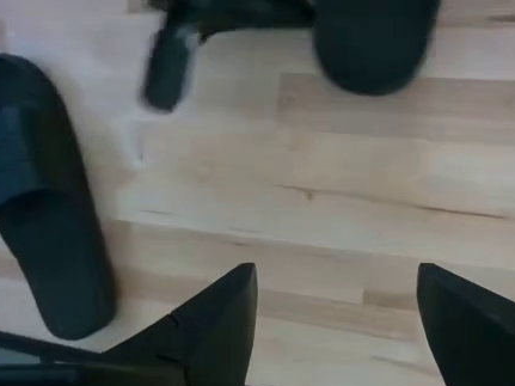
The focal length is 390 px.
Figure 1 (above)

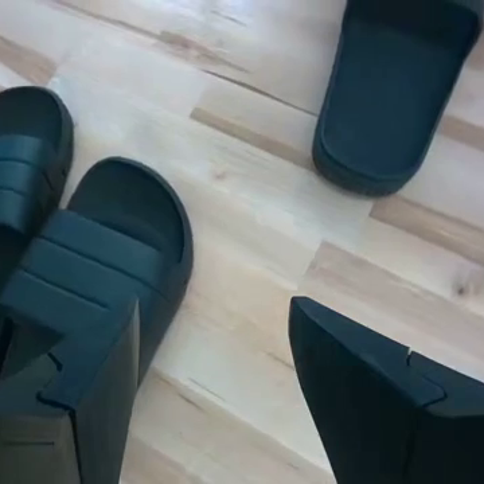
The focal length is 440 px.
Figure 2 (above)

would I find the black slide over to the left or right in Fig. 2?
right

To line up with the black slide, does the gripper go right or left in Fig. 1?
left

